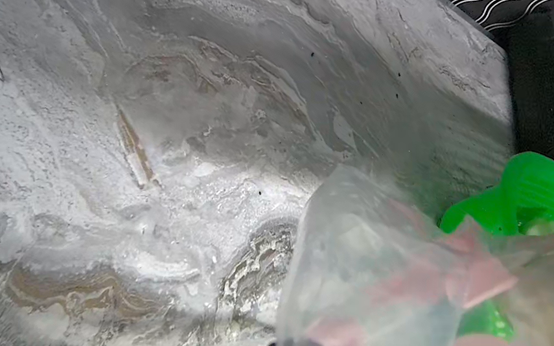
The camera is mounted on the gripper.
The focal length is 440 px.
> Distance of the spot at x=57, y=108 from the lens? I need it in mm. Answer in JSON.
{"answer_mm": 257}
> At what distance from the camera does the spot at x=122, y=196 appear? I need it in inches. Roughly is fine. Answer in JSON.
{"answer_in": 11}
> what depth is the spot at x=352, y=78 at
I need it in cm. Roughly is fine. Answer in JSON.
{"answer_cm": 41}
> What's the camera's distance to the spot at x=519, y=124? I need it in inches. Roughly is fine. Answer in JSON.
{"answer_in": 22}
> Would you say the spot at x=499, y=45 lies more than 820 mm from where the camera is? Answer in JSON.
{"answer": false}
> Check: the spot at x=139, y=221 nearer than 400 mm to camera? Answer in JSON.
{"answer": true}
